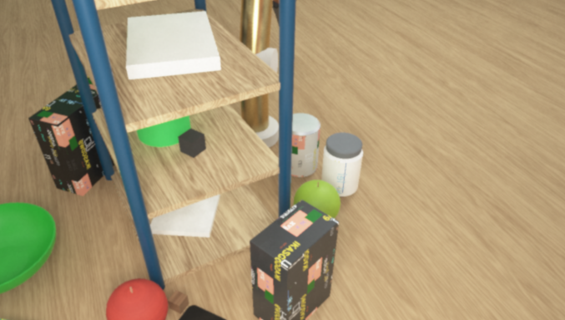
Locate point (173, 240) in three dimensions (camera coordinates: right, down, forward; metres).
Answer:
(-0.187, 0.137, 0.790)

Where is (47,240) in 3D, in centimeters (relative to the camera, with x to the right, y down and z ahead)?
(-39.5, 13.5, 77.6)

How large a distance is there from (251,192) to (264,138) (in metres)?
0.151

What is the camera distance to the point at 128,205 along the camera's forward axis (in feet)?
2.804

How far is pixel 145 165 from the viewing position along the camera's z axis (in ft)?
2.349

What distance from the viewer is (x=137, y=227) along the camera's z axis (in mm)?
630

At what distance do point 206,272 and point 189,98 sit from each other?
11.99 inches

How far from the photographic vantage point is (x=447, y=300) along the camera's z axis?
0.713 metres

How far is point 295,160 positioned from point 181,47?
0.340 meters

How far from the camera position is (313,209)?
632 millimetres

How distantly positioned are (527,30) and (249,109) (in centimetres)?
107.0

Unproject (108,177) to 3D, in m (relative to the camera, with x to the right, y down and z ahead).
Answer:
(-0.345, 0.035, 0.922)

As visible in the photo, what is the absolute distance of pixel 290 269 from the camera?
0.562 meters

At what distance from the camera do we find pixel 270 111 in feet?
3.714

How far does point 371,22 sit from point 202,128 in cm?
97.5

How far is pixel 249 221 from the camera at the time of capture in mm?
826

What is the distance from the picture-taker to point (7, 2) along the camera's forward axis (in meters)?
1.694
